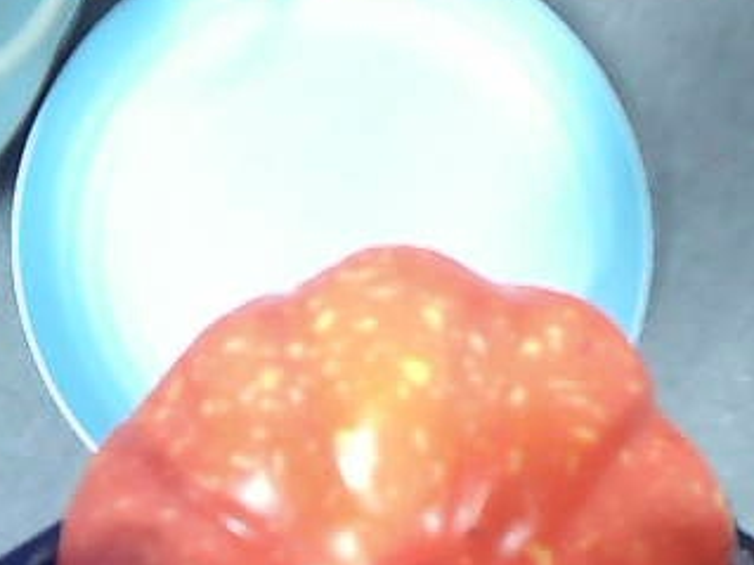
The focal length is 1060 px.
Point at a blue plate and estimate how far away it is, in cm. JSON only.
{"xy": [308, 95], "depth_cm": 35.9}
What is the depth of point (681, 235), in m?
0.36
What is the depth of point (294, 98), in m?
0.36
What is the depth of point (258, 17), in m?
0.35
